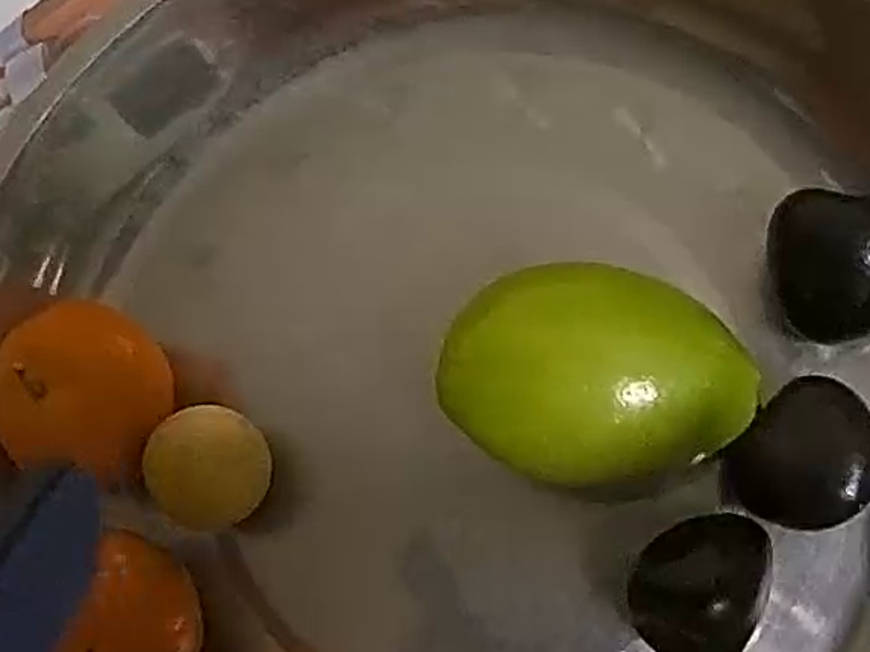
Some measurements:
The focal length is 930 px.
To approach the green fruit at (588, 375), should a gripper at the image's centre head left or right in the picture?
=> right
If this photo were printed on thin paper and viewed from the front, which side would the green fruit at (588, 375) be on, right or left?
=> right
